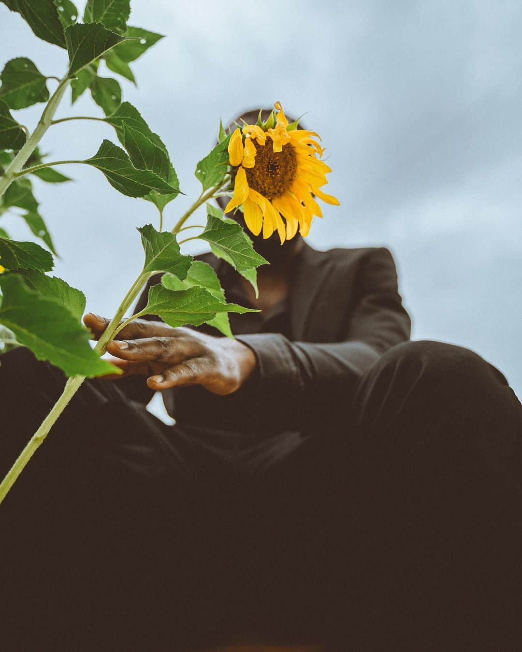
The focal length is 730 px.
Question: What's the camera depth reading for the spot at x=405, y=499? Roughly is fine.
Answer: 76cm

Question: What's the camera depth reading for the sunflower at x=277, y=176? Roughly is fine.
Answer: 70cm

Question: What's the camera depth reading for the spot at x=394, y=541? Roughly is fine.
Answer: 76cm

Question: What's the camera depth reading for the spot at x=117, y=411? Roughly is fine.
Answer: 89cm

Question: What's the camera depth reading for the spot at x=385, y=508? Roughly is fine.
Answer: 79cm

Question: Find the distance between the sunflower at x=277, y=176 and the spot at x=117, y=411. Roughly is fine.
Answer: 36cm

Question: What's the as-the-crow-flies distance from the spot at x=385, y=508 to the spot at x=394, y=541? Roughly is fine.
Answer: 4cm

